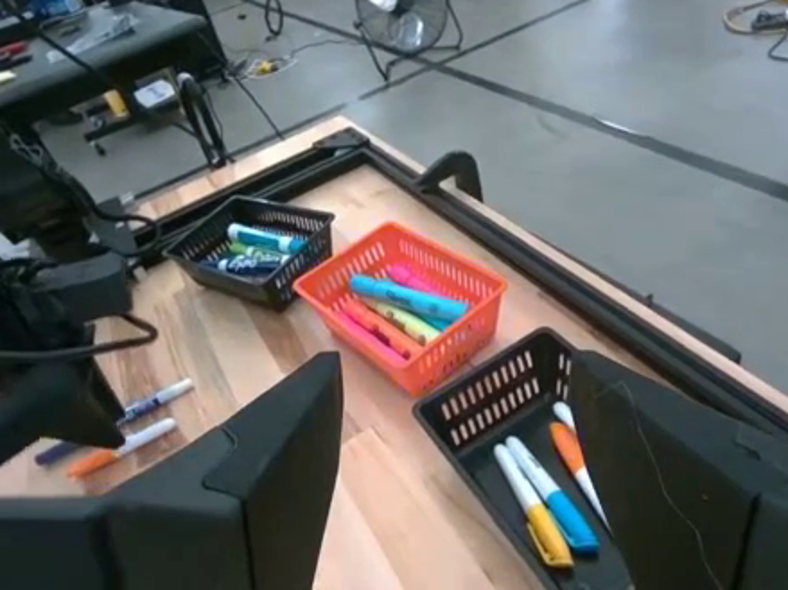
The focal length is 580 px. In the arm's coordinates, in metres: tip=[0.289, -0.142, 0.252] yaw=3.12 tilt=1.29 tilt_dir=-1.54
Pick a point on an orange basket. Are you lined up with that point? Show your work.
Orange basket: pixel (392, 246)
Going straight down, the gripper lands: below the image
Error right in the image ≈ -0.062 m
Error up in the image ≈ 0.371 m
Image right, in the arm's axes = (cos(yaw), sin(yaw)) = (cos(3.12), sin(3.12)) = (-1.000, 0.022)
Image up, in the arm's axes = (-sin(yaw), cos(yaw)) = (-0.022, -1.000)
Move = error right * image right + error up * image up = -0.062 * (-1.000, 0.022) + 0.371 * (-0.022, -1.000) = (0.054, -0.372) m
Goal = tip + move = (0.289, -0.142) + (0.054, -0.372) = (0.343, -0.514) m
Distance to move = sqrt(0.054^2 + (-0.372)^2) = 0.376 m
Lined up (within 0.02 m)? 0.376 >= 0.02, so no
